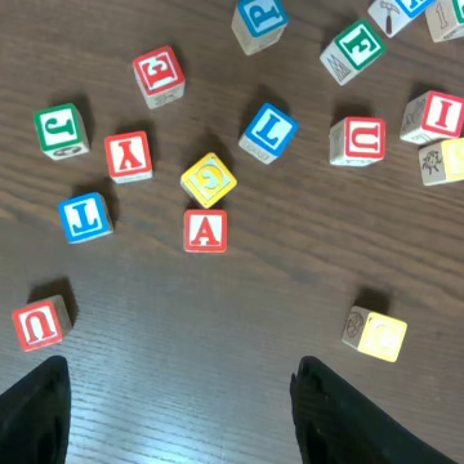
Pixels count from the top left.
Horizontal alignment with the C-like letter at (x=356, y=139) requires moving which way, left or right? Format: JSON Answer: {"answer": "right"}
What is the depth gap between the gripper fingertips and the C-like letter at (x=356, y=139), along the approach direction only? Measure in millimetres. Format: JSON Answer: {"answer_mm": 233}
